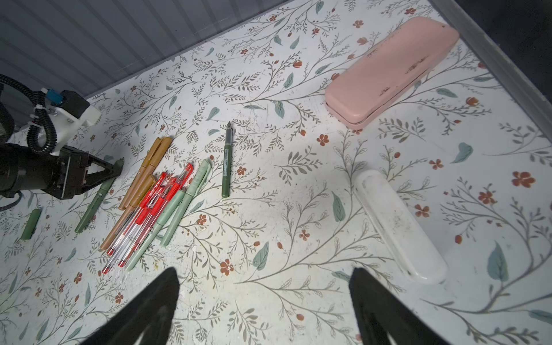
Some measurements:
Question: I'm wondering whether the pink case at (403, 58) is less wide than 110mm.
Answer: Yes

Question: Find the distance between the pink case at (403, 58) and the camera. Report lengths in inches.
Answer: The pink case at (403, 58) sits about 10in away.

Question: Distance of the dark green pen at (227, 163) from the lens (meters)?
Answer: 0.30m or so.

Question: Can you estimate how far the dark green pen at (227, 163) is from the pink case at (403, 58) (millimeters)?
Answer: Around 273mm.

